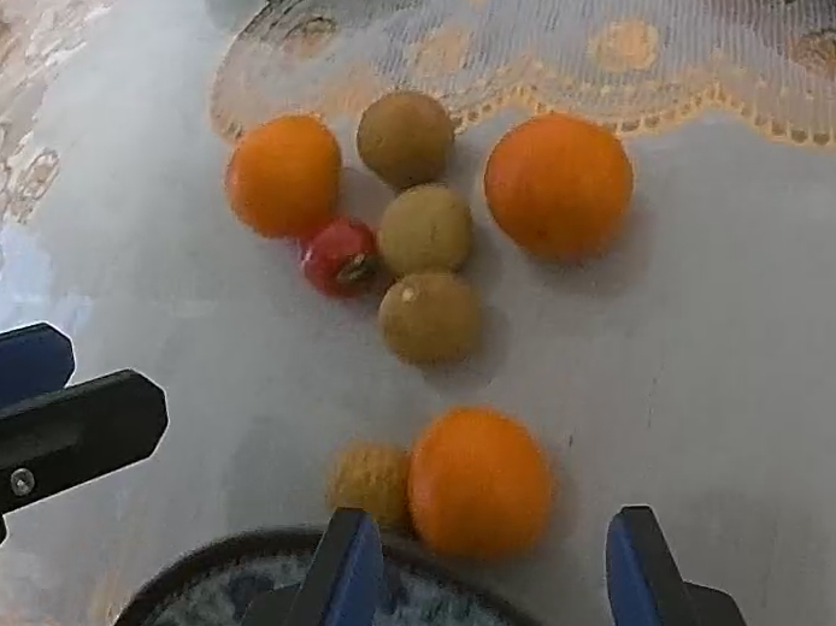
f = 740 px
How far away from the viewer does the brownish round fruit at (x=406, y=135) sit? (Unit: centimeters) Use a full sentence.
Relative to the camera, the brownish round fruit at (x=406, y=135) sits at a depth of 19.3 centimeters.
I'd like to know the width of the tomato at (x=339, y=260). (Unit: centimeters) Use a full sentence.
Side to side, the width of the tomato at (x=339, y=260) is about 2.1 centimeters.
